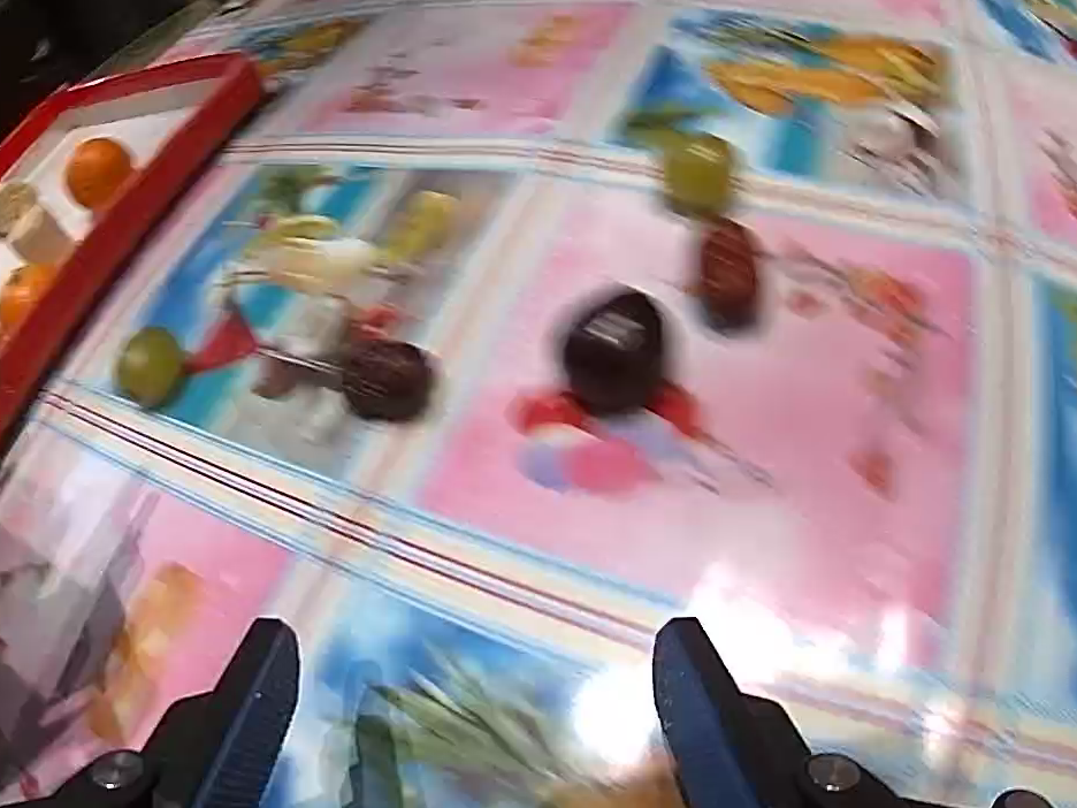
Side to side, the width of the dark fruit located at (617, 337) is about 24 mm.
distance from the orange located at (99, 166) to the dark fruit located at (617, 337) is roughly 256 mm
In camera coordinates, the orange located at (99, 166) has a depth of 272 mm.
